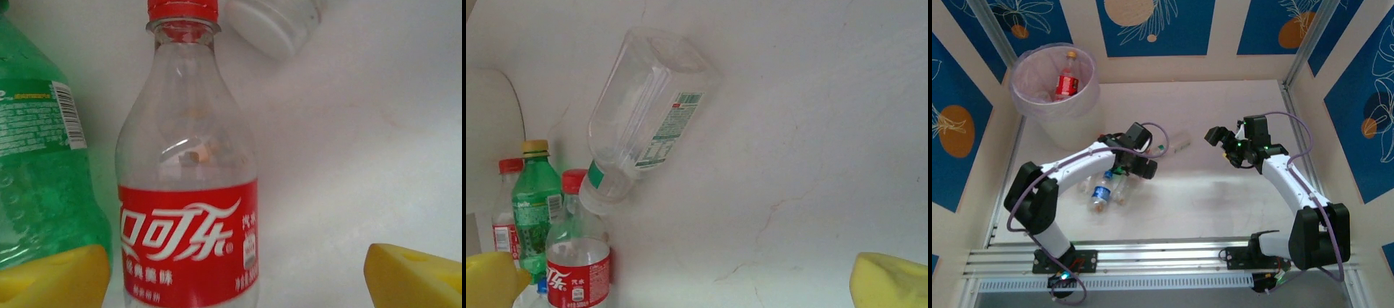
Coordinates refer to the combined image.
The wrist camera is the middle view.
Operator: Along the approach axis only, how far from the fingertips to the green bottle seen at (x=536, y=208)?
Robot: Still 0.235 metres.
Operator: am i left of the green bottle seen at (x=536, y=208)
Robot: no
